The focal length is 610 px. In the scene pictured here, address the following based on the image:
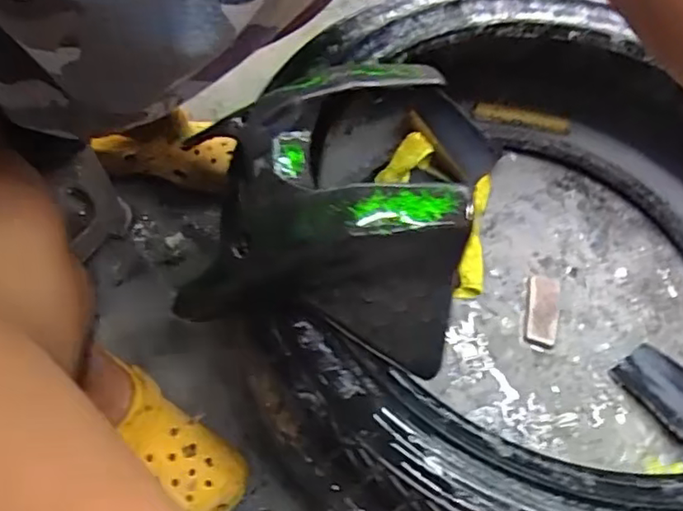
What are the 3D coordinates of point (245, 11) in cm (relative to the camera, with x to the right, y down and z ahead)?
(-3.8, -9.8, 24.4)

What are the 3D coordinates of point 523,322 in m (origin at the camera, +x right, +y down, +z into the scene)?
(0.228, 0.084, 0.766)

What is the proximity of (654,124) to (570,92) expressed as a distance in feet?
0.410

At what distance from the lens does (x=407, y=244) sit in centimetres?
46.3

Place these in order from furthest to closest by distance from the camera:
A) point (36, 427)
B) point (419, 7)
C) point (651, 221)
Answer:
point (651, 221)
point (419, 7)
point (36, 427)

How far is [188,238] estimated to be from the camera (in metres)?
0.810

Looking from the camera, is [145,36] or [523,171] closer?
[145,36]

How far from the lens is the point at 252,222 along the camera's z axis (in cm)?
47.9

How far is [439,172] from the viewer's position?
0.843m

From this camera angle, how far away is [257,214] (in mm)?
480

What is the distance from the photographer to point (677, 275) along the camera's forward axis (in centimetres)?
82.6

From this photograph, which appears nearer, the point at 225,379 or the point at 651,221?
the point at 225,379

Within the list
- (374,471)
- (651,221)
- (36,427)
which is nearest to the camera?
(36,427)

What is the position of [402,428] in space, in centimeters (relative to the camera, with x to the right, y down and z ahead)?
(4.5, 12.7, 44.9)

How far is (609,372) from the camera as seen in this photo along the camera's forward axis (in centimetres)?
74.4

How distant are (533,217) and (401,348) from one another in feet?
1.529

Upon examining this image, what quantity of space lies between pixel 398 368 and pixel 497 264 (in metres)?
0.370

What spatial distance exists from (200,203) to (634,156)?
61.8 centimetres

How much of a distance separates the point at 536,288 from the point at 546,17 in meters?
0.332

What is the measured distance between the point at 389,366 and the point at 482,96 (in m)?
0.577

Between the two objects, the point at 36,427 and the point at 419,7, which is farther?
the point at 419,7

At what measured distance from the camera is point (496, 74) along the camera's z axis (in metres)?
0.917

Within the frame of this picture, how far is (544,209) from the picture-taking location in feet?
2.871
